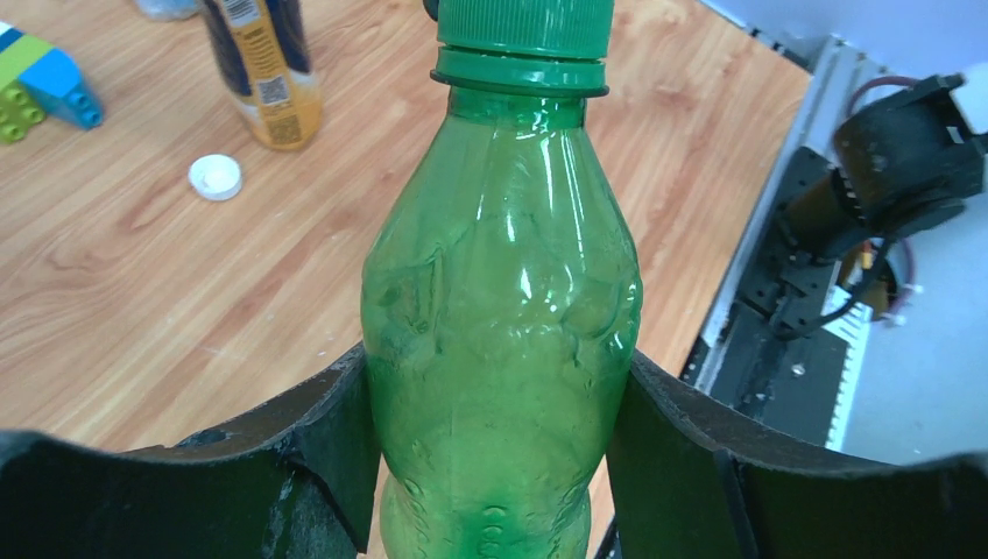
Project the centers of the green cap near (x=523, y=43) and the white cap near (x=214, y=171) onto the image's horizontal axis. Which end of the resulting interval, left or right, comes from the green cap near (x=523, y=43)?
right

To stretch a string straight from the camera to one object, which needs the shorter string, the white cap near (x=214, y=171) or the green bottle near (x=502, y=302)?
the green bottle

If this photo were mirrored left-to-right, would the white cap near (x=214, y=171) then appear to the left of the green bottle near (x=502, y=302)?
no

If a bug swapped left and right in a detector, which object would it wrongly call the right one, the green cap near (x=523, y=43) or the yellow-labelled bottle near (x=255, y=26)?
the yellow-labelled bottle

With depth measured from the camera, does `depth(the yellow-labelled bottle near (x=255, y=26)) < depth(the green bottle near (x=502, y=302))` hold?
no

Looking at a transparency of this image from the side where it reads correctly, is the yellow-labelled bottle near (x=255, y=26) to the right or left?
left

